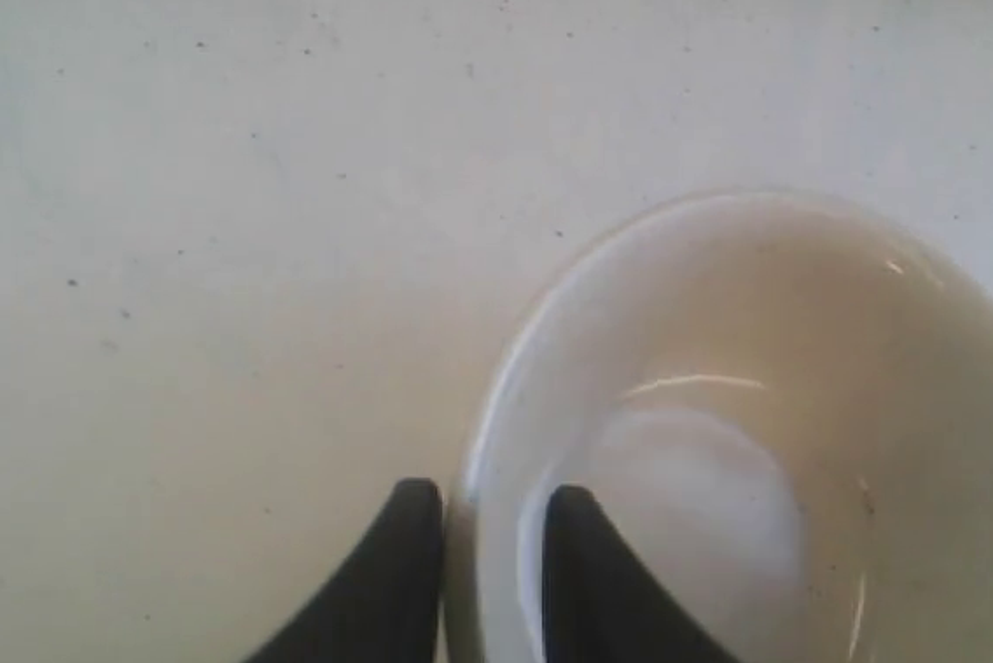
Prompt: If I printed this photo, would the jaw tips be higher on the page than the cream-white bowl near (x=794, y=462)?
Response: no

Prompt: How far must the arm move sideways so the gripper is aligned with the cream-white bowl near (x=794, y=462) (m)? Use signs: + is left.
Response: -0.06

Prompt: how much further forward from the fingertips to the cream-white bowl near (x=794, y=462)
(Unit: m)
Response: 0.05

